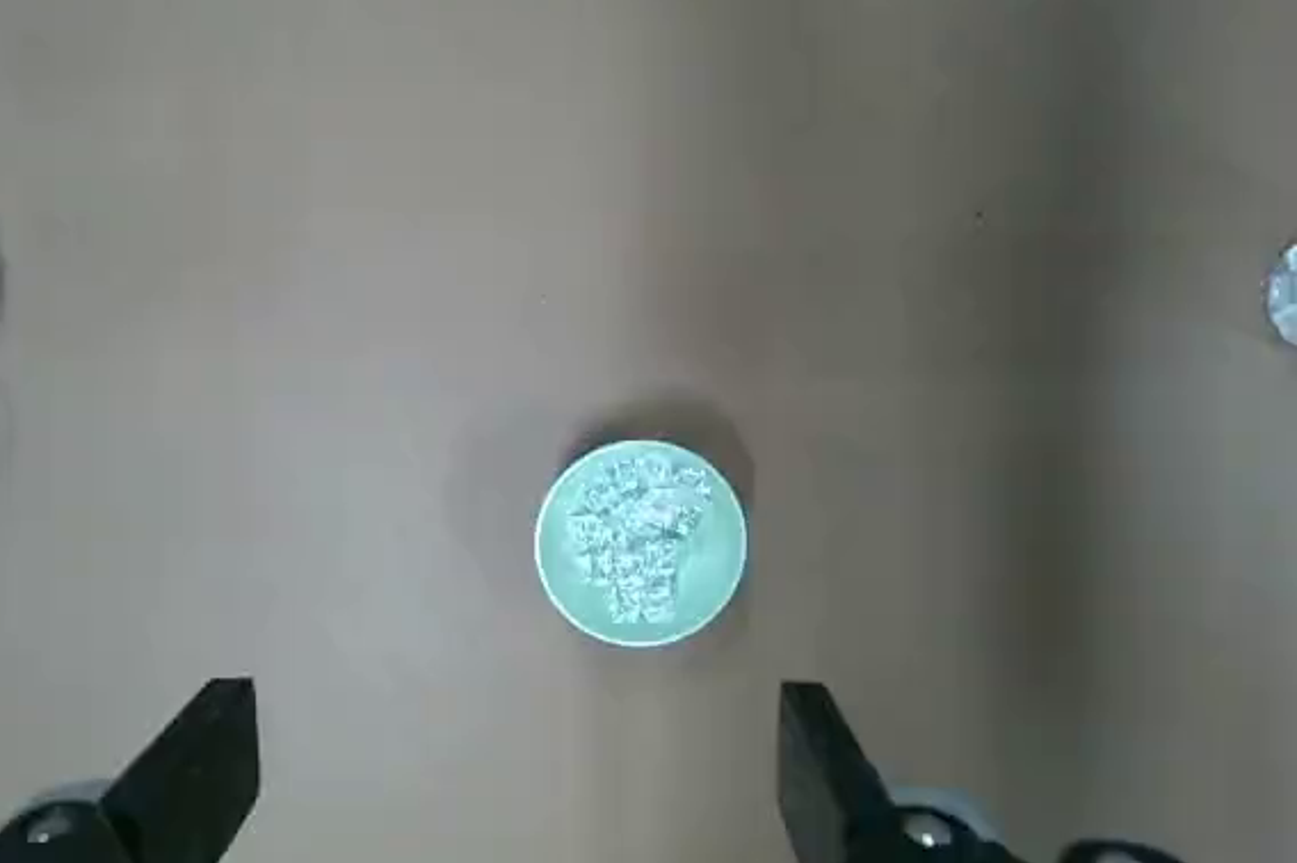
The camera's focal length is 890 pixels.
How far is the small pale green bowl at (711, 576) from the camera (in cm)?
59.3
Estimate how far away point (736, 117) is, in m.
0.598
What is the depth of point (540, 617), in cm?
62.8
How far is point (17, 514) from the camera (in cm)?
62.2
